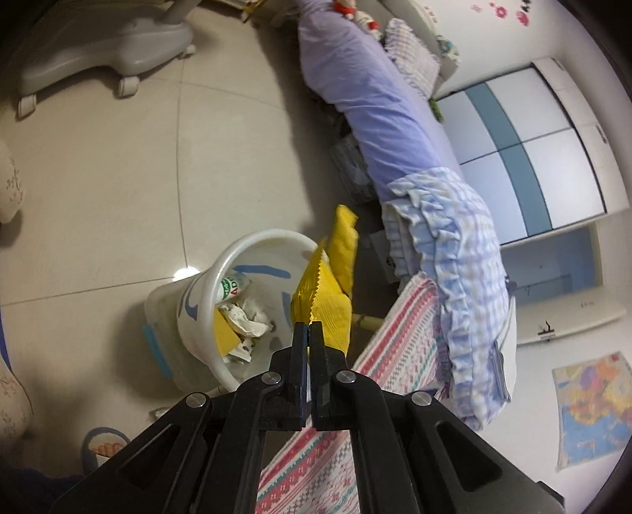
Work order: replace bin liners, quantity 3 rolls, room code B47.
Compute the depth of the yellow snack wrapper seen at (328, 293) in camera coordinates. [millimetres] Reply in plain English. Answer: About 127 mm.
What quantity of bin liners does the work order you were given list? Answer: The work order lists 3 rolls of bin liners.
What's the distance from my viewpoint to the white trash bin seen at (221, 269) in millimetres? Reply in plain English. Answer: Looks like 207 mm.
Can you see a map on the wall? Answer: Yes, there is a colorful map on the wall.
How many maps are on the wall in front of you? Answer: There is one map on the wall.
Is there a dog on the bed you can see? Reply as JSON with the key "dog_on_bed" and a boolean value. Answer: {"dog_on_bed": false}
